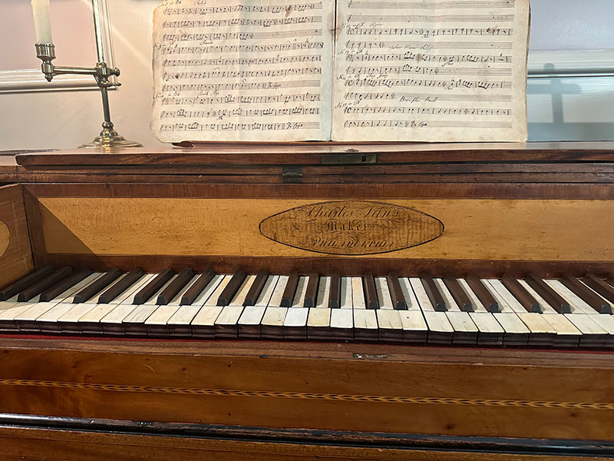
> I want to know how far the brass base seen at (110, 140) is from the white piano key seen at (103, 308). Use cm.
34.7
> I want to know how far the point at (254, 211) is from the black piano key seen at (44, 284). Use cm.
23.8
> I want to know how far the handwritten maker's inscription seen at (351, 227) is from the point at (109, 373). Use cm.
28.8
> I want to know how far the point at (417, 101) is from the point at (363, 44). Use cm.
9.6
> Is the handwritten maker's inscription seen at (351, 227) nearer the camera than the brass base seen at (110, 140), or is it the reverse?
handwritten maker's inscription
